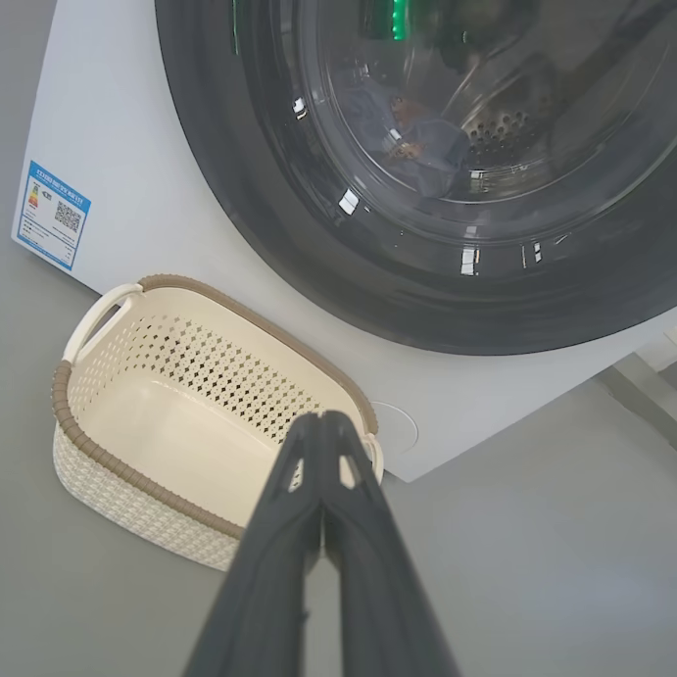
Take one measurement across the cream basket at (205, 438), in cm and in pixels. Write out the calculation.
True size ~ 23.1 cm
Endpoints: (144, 537), (276, 327)
Size in the image = sqrt((276 - 144)**2 + (537 - 327)**2) = 248 px
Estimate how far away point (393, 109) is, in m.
0.38
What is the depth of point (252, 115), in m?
0.35
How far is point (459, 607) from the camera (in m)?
0.59
